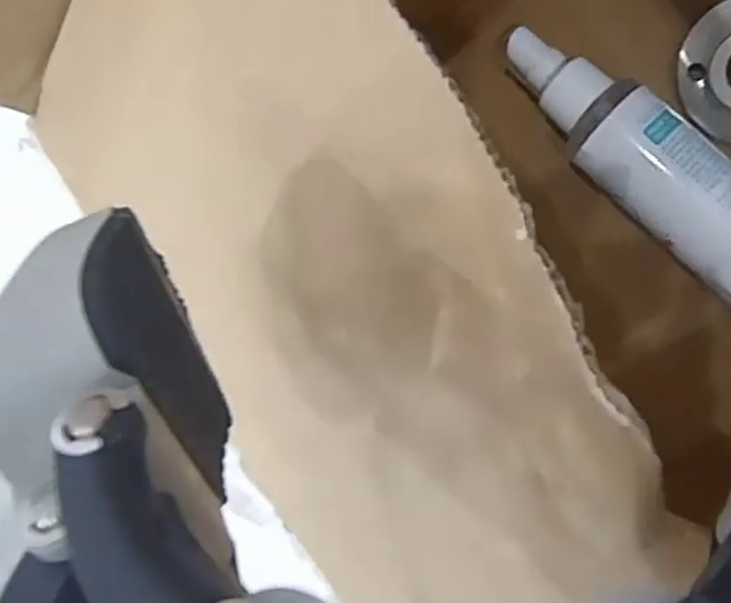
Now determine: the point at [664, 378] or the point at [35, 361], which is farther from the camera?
the point at [664, 378]
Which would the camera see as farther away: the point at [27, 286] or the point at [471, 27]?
the point at [471, 27]
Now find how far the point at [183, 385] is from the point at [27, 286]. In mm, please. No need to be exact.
approximately 26 mm
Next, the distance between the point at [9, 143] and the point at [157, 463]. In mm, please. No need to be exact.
approximately 494 mm
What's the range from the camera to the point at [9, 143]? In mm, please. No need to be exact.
approximately 498 mm
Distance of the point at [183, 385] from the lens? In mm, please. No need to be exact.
approximately 105 mm
